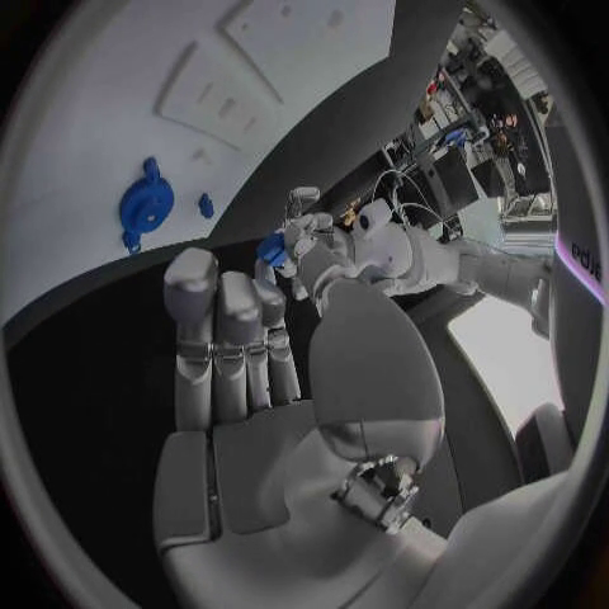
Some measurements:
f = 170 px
For this image, determine the depth of the surface at (217, 179). Give it in m.
0.188
what is distance between the surface at (156, 230) and the surface at (217, 179)
Give it in m.
0.098
Estimate depth: the surface at (220, 223). Give it in m.
0.299
Please report the distance between the lens and the surface at (437, 307). Give it in m.
2.343
What's the depth of the surface at (156, 230) in this frame in m?
0.170
Which of the surface at (150, 369) and the surface at (234, 140) is at the greater distance from the camera?
surface at (150, 369)
Does the surface at (432, 173) fall at a range of less than 0.42 m from the camera?
no
I'd like to know the distance between the surface at (437, 307) and the surface at (150, 369). Give it in m.
3.420
